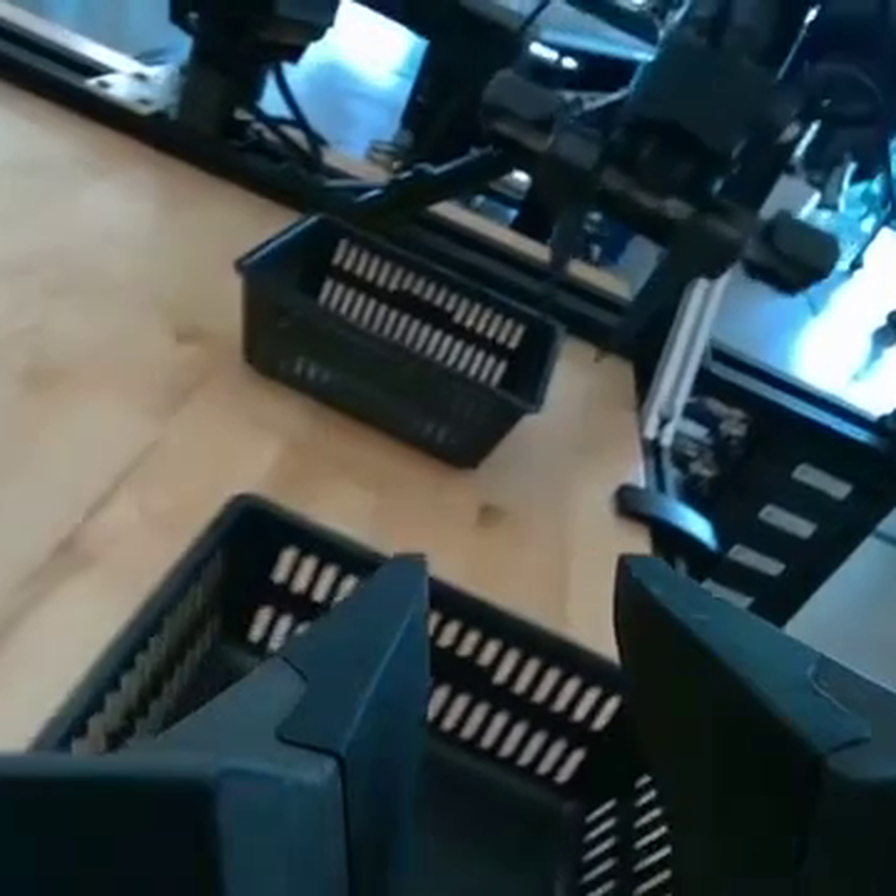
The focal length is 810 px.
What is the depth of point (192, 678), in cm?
24.8
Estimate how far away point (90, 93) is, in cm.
57.2
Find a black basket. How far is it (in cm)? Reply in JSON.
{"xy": [419, 319], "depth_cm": 47.8}
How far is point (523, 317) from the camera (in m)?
0.469
